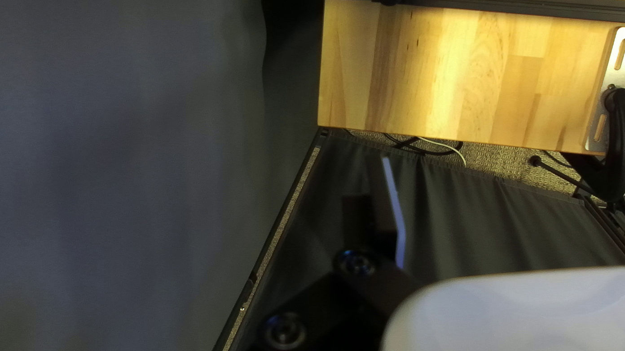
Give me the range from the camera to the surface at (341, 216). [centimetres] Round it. Looks like 86 centimetres.
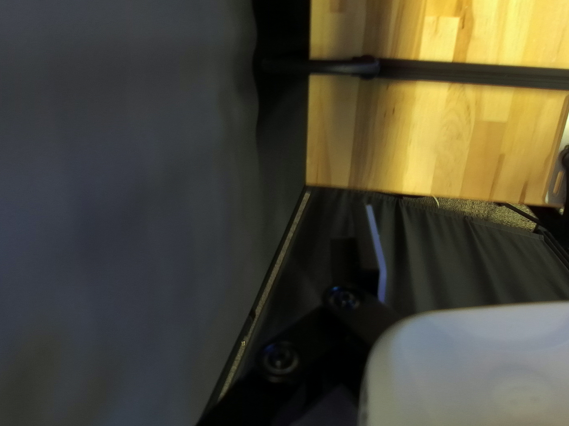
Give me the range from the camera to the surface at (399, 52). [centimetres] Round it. Looks like 45 centimetres.
